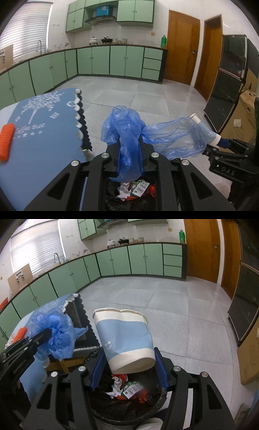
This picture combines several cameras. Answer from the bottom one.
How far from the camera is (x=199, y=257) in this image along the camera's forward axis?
1390mm

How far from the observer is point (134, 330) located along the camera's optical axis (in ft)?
0.334

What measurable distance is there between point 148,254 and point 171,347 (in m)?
1.752

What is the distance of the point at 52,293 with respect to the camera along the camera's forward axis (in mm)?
1362

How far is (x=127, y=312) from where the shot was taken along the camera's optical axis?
113 millimetres

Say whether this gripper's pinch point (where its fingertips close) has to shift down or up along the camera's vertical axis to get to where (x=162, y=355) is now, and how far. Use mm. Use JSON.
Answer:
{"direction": "down", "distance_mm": 175}

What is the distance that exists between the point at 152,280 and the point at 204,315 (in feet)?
3.926

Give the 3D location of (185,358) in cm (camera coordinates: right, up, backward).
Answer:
(39.2, -23.3, -58.9)

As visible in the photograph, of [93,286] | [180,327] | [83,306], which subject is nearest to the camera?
[83,306]

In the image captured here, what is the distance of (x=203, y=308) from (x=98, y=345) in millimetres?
1189

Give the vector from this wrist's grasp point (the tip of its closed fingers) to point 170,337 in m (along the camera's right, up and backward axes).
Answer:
(0.324, -0.063, -0.618)

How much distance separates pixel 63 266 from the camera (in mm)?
1360

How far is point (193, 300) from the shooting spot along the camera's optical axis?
1.084m

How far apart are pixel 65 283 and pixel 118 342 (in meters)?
2.121

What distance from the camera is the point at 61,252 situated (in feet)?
4.924

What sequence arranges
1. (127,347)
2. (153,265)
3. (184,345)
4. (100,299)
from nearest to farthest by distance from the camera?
(127,347) → (184,345) → (100,299) → (153,265)

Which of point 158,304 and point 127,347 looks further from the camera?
point 158,304

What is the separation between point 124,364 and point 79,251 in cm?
309.1

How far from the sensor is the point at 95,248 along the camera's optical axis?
2.279m

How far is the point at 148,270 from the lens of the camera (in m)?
1.792

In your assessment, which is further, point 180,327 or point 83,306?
point 180,327

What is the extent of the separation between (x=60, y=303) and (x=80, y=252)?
2.738 meters

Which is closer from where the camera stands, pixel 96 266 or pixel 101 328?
pixel 101 328

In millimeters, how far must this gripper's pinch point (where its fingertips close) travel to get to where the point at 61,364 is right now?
408

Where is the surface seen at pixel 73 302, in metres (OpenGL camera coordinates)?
(-0.295, 0.120, -0.455)

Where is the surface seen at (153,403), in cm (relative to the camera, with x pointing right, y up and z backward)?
(8.3, -28.1, -26.8)

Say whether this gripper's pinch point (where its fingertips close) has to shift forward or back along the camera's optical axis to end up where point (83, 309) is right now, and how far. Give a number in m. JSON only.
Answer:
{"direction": "forward", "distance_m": 0.385}
